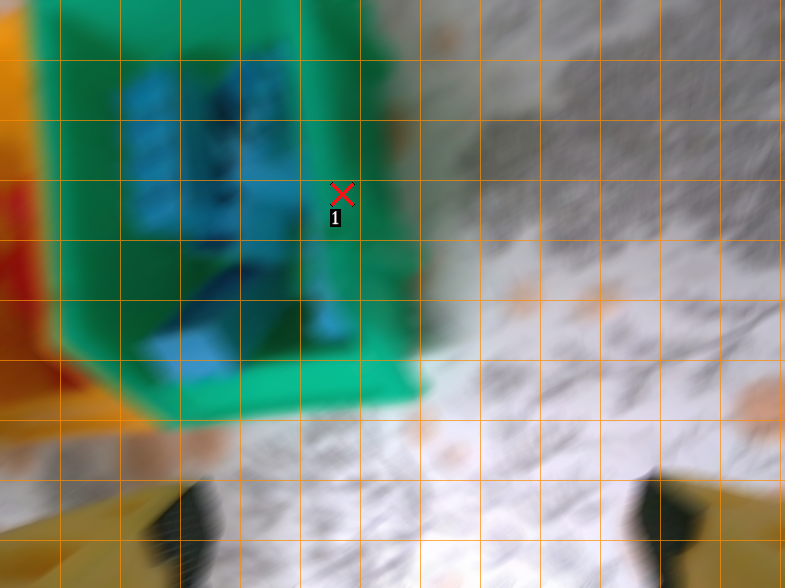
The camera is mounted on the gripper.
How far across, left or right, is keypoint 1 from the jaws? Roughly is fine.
Left: 22 mm
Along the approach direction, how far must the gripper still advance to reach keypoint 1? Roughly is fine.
Roughly 77 mm
